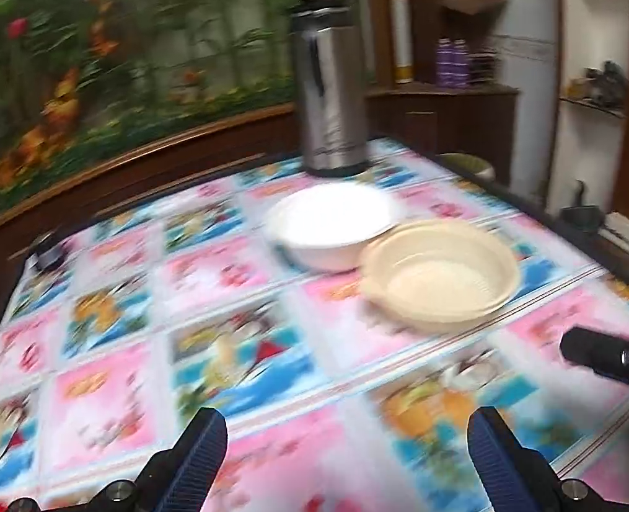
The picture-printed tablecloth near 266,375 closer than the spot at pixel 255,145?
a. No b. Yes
b
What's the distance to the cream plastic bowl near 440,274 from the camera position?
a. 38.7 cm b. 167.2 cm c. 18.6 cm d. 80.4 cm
a
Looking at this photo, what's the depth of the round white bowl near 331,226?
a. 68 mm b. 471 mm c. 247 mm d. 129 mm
b
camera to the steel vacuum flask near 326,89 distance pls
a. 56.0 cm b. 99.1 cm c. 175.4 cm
a
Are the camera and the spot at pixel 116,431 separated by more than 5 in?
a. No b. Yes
b
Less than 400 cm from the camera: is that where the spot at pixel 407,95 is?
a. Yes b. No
a
